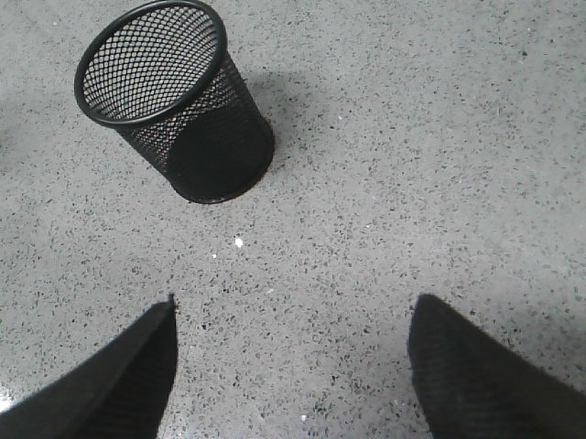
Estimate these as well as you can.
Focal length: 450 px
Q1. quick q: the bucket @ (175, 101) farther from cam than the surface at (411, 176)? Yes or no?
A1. no

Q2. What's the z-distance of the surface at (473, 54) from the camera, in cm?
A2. 30.8 cm

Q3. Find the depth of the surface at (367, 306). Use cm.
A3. 25.0 cm

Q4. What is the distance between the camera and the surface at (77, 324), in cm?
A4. 29.3 cm

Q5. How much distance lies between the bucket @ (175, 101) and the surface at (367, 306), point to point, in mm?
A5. 149 mm

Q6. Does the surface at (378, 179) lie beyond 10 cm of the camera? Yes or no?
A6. yes

